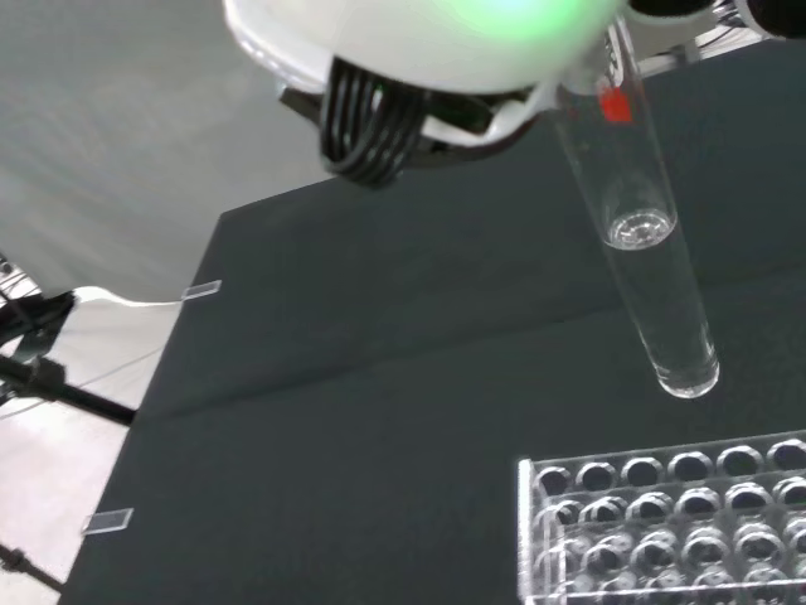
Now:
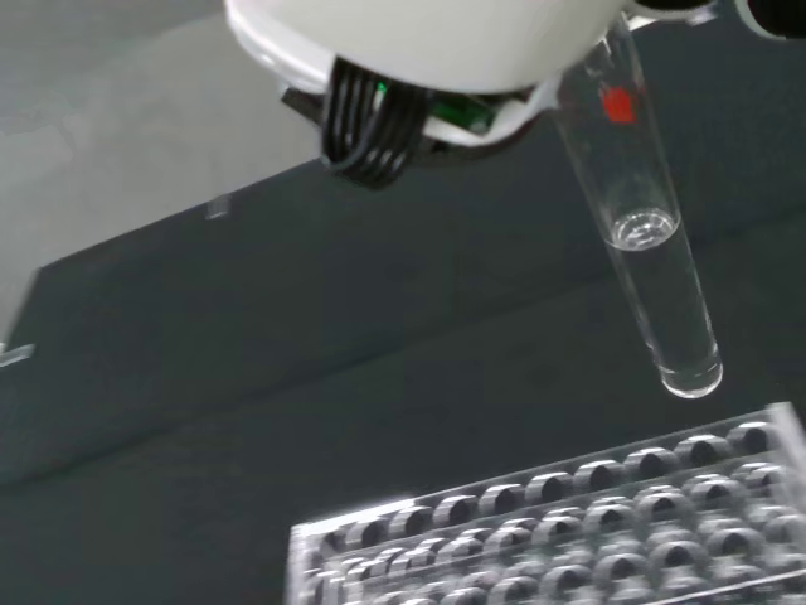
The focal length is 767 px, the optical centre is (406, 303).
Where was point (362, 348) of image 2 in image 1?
[552, 308]
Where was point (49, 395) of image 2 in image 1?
[241, 327]
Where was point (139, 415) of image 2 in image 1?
[329, 352]
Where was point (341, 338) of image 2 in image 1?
[530, 297]
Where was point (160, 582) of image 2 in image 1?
[358, 505]
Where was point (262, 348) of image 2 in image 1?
[448, 300]
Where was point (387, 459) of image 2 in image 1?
[583, 415]
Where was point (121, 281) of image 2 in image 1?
[304, 229]
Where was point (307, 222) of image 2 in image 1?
[490, 184]
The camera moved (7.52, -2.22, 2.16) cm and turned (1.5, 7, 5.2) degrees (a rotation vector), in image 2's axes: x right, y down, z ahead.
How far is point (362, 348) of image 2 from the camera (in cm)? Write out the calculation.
Match in image 1: (552, 308)
Lens distortion: small
With the camera's turn undone = (552, 308) rotated by (-1.5, -7, -5.2) degrees = (458, 319)
Parallax in x = 458 - 362 = 96 px
Pixels from centre = 458 - 406 = 52 px
Depth = (focal length * move right - pixels from centre * move ahead) / parallax = (767 * 7.52 - 52 * 2.16) / 96 = (5767.84 - 112.32) / 96 = 5655.52 / 96 = 58.9 cm
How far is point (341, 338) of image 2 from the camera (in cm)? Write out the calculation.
Match in image 1: (530, 297)
Lens distortion: small
With the camera's turn undone = (530, 297) rotated by (-1.5, -7, -5.2) degrees = (435, 310)
Parallax in x = 435 - 341 = 94 px
Pixels from centre = 435 - 406 = 29 px
Depth = (focal length * move right - pixels from centre * move ahead) / parallax = (767 * 7.52 - 29 * 2.16) / 94 = (5767.84 - 62.64) / 94 = 5705.2 / 94 = 60.7 cm
